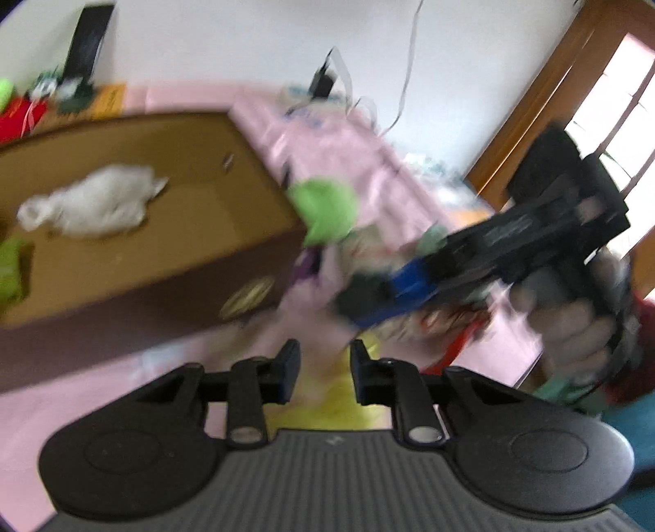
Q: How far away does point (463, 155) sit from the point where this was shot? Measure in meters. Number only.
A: 1.320
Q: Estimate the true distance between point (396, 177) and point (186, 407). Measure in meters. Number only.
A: 0.561
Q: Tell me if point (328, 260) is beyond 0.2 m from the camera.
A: yes
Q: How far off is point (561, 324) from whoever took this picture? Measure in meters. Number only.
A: 0.129
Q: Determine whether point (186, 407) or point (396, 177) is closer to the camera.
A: point (186, 407)
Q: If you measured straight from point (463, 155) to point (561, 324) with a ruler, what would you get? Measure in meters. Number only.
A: 1.419
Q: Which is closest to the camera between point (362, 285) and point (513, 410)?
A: point (513, 410)
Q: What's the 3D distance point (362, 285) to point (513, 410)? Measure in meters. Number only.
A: 0.093
